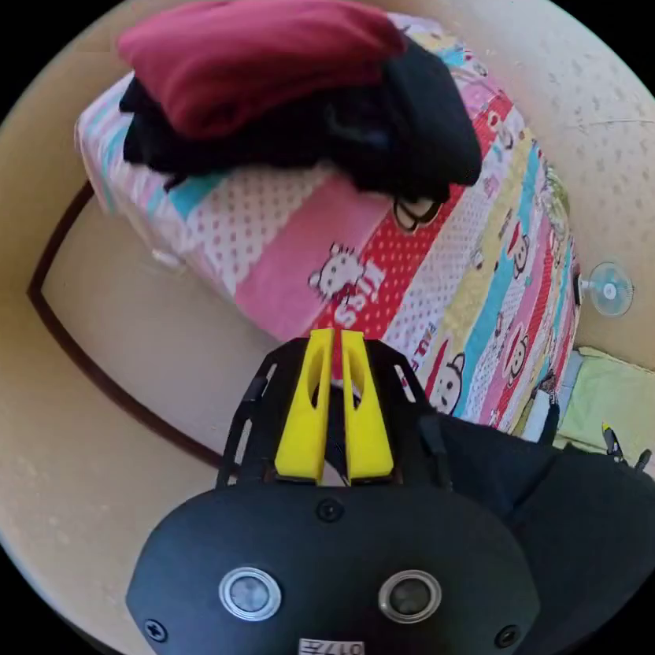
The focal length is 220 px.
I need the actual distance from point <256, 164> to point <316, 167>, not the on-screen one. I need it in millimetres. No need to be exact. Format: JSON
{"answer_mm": 108}
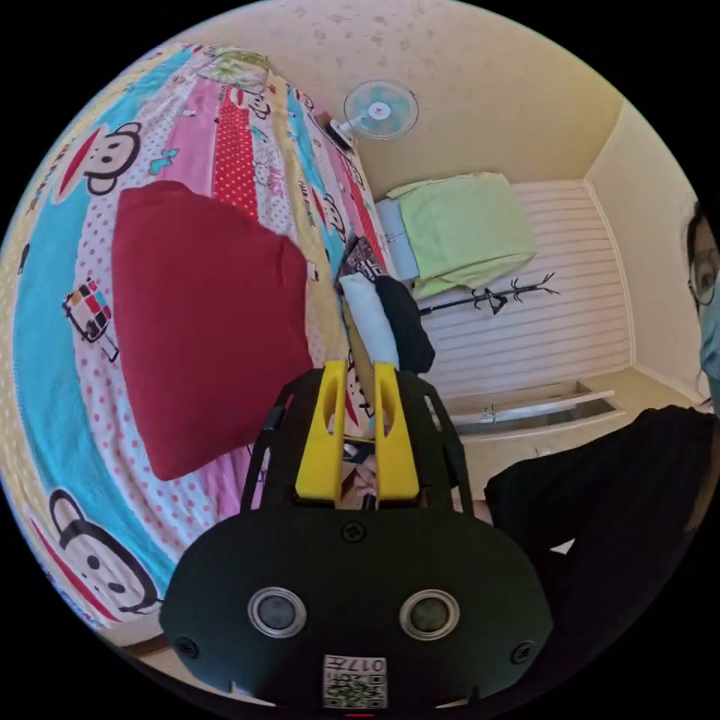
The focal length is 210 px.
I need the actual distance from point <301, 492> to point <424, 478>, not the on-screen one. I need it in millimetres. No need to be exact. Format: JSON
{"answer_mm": 42}
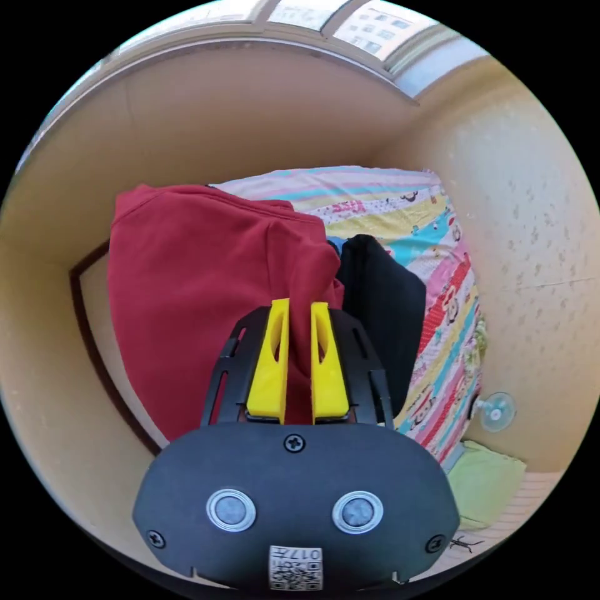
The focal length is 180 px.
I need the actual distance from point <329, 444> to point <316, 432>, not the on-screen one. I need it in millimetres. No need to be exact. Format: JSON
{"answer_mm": 6}
